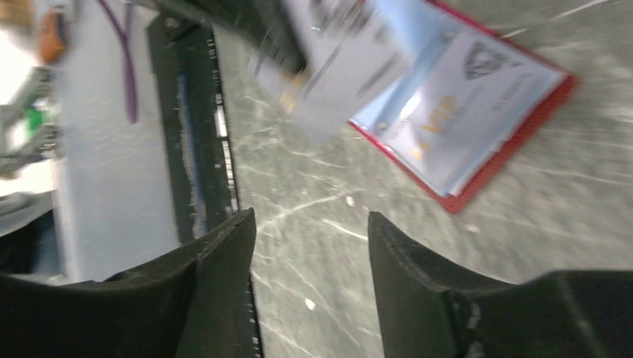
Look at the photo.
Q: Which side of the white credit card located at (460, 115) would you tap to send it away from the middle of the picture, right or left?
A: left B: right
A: A
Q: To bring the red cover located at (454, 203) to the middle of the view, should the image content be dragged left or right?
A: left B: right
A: A
